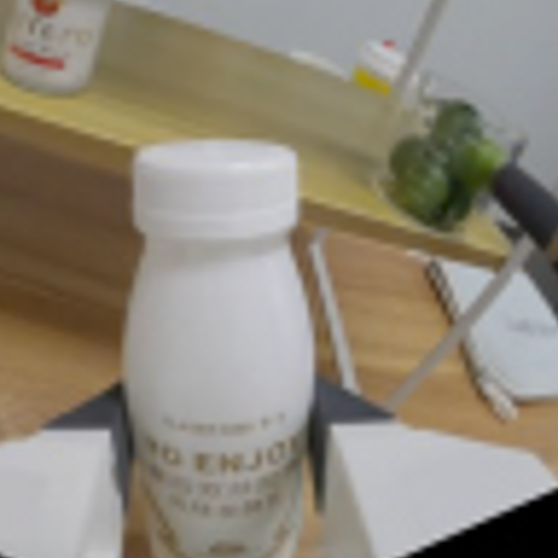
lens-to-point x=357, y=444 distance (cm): 9.9
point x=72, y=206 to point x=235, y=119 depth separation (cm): 14.9
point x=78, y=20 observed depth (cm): 15.3
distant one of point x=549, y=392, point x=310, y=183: point x=549, y=392
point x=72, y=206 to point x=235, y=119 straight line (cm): 20.7
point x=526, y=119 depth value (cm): 234.1
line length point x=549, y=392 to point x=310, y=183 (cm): 36.5
